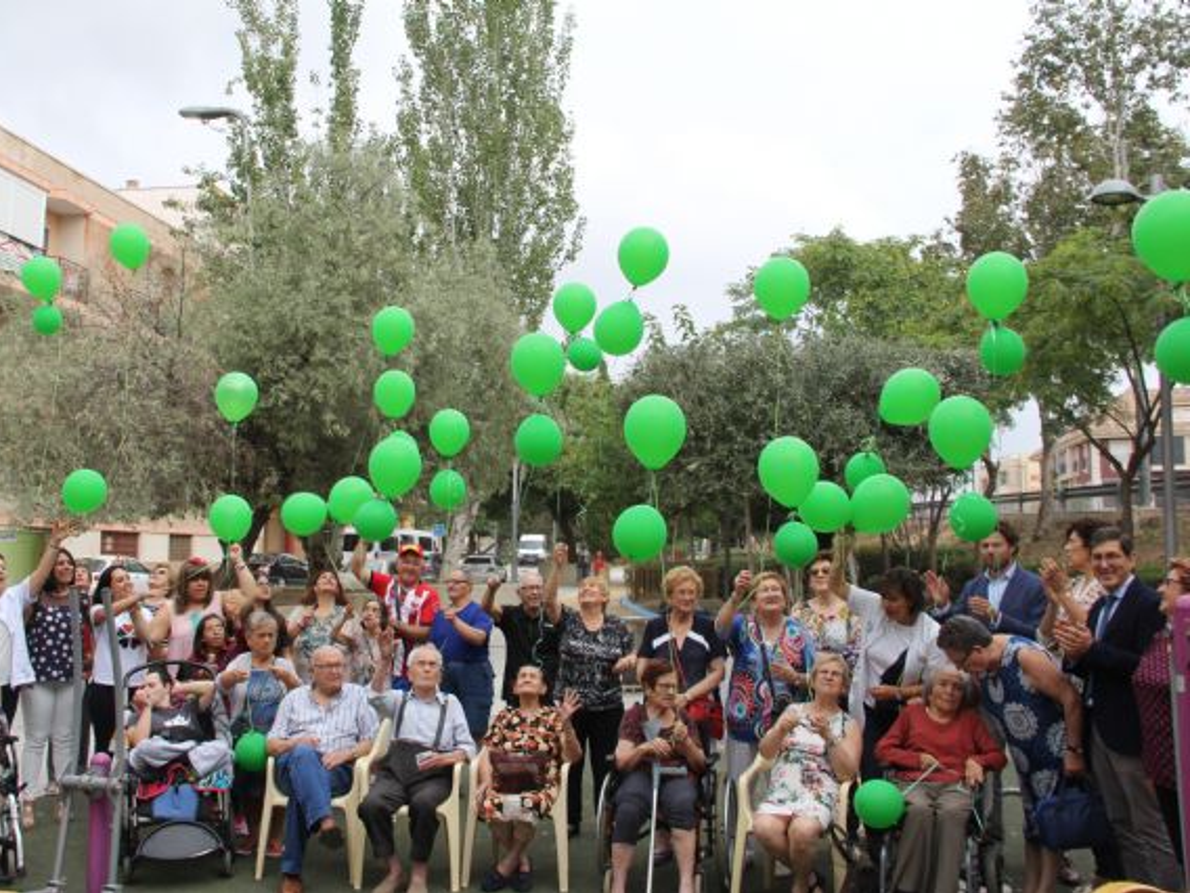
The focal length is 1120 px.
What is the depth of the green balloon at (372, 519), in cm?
712.5
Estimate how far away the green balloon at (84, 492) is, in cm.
668.8
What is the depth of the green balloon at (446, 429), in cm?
752.3
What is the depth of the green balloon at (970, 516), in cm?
579.3
